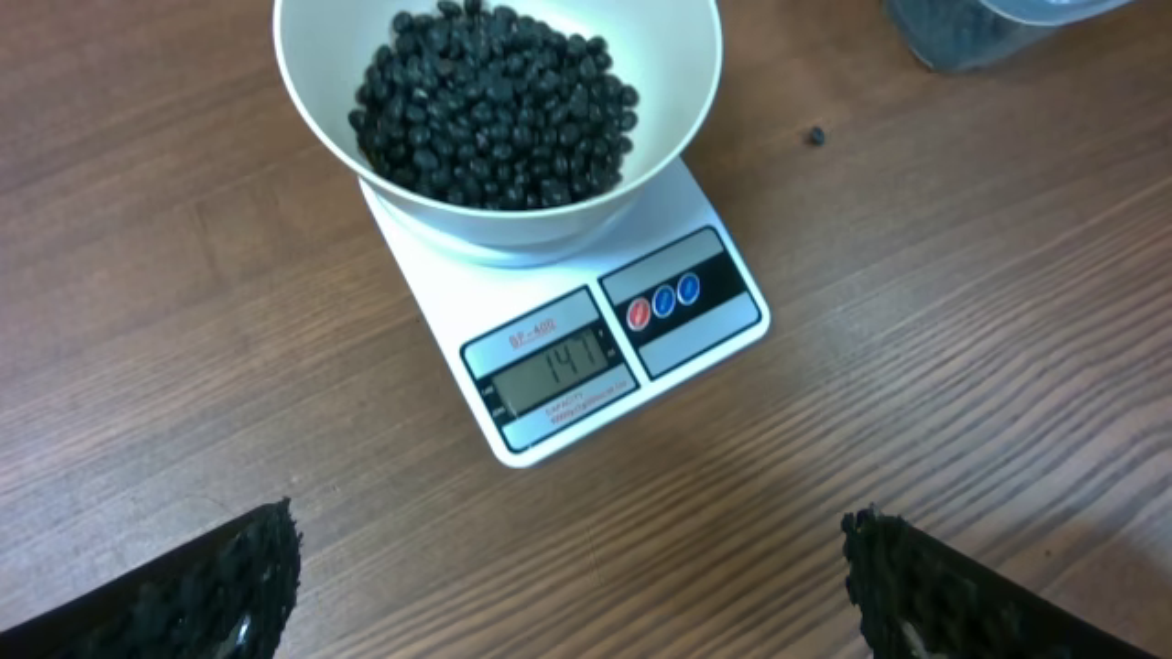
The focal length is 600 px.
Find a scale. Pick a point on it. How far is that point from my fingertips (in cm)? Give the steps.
Where the fingertips would meet: at (582, 541), depth ≈ 9.5 cm
Scale: at (579, 323), depth ≈ 28.0 cm
Ahead = object depth - fingertip depth = 28.0 - 9.5 = 18.5 cm
Right of the fingertips ≈ -0.3 cm
Down from the fingertips ≈ -3.7 cm
Distance = sqrt(ahead^2 + right^2 + down^2) = sqrt(18.5^2 + (-0.3)^2 + (-3.7)^2) = 18.9 cm
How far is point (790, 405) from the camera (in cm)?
30.3
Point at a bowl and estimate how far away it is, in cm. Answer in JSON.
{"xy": [661, 33], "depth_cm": 26.8}
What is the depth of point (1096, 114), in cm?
38.2
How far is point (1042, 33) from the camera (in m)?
0.34
